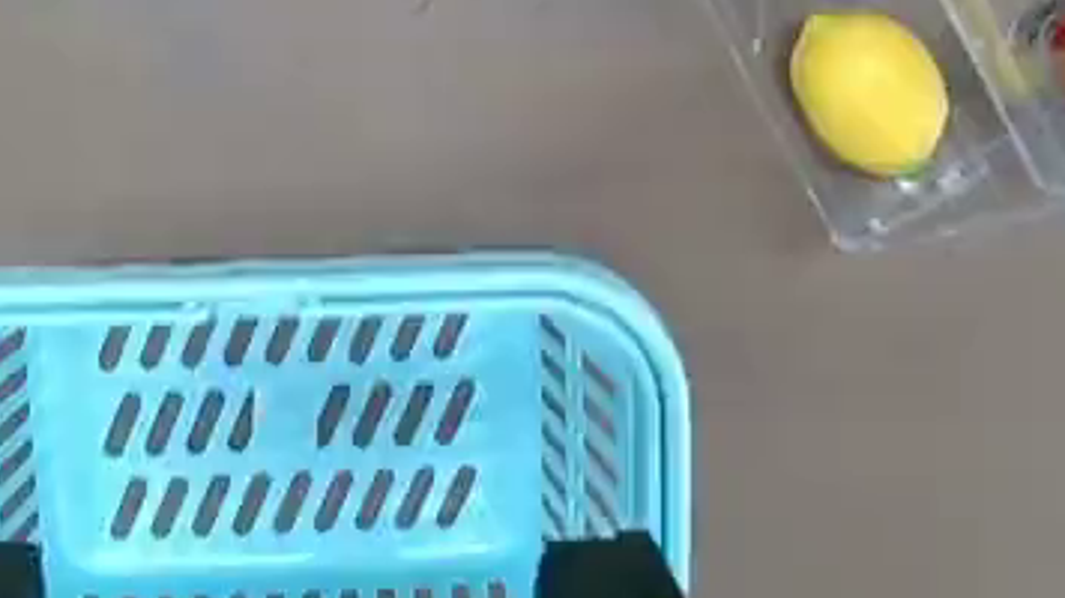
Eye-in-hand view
Width of the small yellow fruit greater than 3.6 cm?
Answer:
Yes.
how far away is the small yellow fruit from the camera in this shot
Reply in plain English.
Answer:
The camera depth at the small yellow fruit is 52.6 cm.
